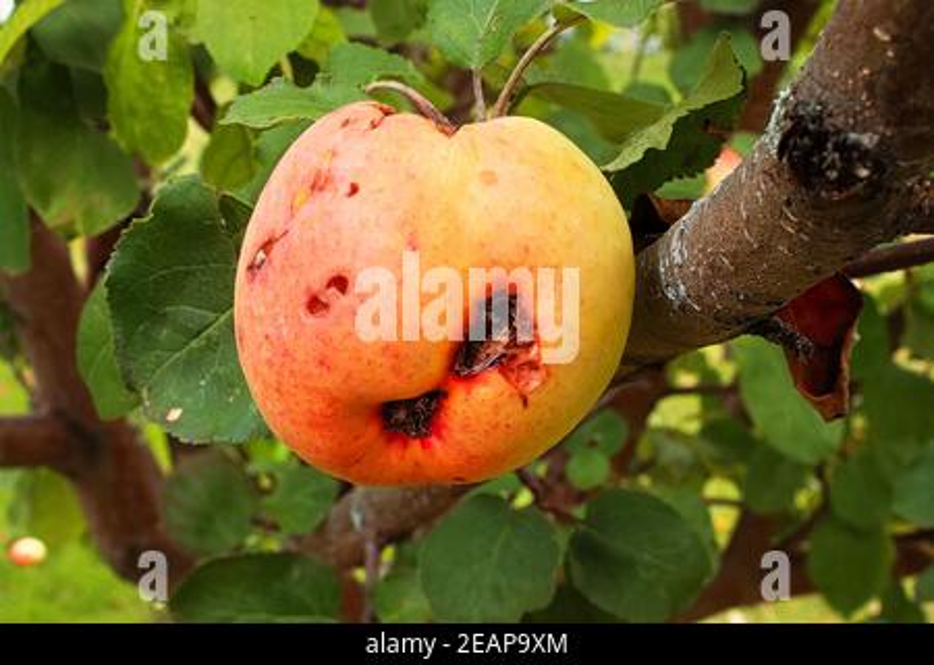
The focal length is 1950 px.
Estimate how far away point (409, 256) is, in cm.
33.1
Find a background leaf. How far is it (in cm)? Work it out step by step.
Location: (181, 316)
Edges: (162, 190), (200, 439)
Span in pixels = √((200 − 162)² + (439 − 190)²) = 252 px
Actual span ≈ 5.4 cm
Depth = focal length × actual span ÷ span in pixels = 1950 × 5.4 ÷ 252 = 41.8 cm
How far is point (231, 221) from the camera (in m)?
0.42
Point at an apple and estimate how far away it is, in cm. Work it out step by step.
Location: (430, 294)
Edges: (239, 352), (625, 235)
Span in pixels = √((625 − 239)² + (352 − 235)²) = 403 px
Actual span ≈ 7.0 cm
Depth = focal length × actual span ÷ span in pixels = 1950 × 7.0 ÷ 403 = 33.9 cm
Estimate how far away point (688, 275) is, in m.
0.35
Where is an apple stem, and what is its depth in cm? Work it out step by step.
Location: (526, 65)
Edges: (490, 117), (573, 17)
Span in pixels = √((573 − 490)² + (117 − 17)²) = 130 px
Actual span ≈ 2.5 cm
Depth = focal length × actual span ÷ span in pixels = 1950 × 2.5 ÷ 130 = 37.5 cm
